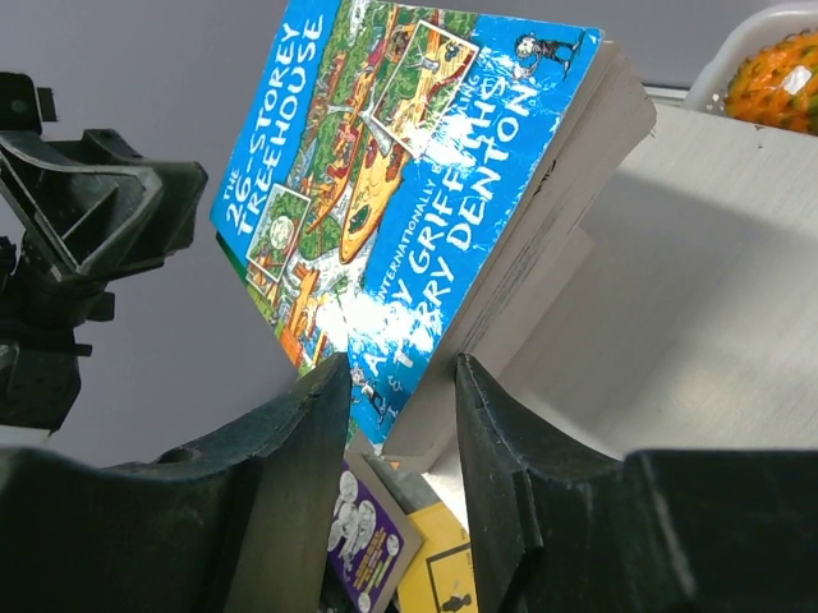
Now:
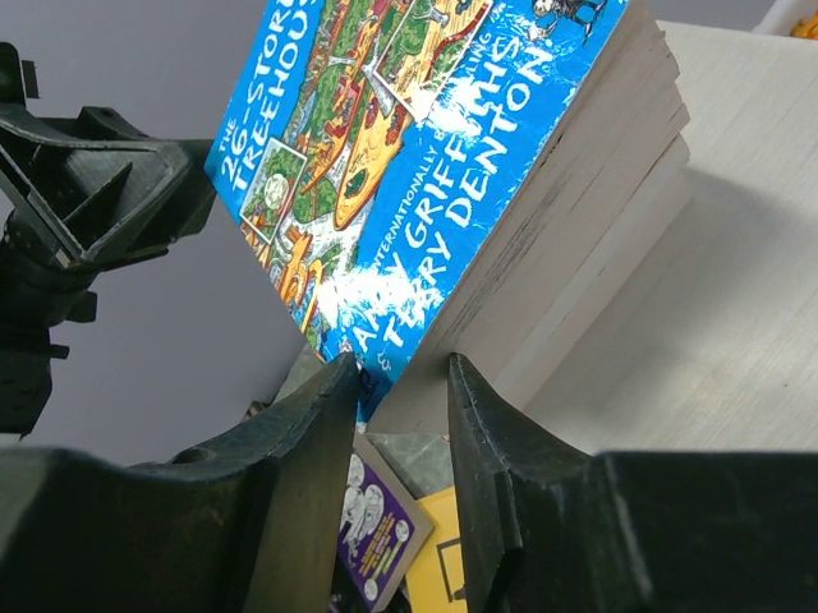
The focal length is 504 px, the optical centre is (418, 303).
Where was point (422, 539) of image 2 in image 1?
[412, 553]
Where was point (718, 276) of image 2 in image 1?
[612, 314]
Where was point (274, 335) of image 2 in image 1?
[275, 356]
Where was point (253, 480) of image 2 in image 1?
on the gripper
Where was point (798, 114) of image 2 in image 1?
[676, 175]
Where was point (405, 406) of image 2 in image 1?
moved
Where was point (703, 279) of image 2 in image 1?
[600, 316]
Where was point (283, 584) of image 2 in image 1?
on the gripper
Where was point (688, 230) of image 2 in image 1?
[591, 273]
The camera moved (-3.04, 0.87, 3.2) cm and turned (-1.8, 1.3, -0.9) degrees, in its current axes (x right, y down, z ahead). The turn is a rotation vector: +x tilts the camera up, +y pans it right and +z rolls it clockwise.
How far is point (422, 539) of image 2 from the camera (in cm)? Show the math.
Same point in image 1: (412, 553)
Lens distortion: small
Without the rotation = (412, 553) rotated by (1.8, -1.3, 0.9) degrees = (397, 534)
Shift in x = 397 - 422 = -25 px
Pixels from centre = 397 - 418 = -21 px
Depth = (focal length * move right - pixels from centre * move ahead) / shift = (504 * (-3.04) - (-21) * 3.2) / (-25) = (-1532.16 - (-67.2)) / (-25) = -1464.96 / (-25) = 58.6 cm
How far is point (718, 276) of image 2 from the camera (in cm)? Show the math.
Same point in image 1: (612, 314)
Lens distortion: small
Without the rotation = (612, 314) rotated by (1.8, -1.3, 0.9) degrees = (599, 301)
Shift in x = 599 - 718 = -119 px
Pixels from centre = 599 - 418 = 181 px
Depth = (focal length * move right - pixels from centre * move ahead) / shift = (504 * (-3.04) - 181 * 3.2) / (-119) = (-1532.16 - 579.2) / (-119) = -2111.36 / (-119) = 17.7 cm
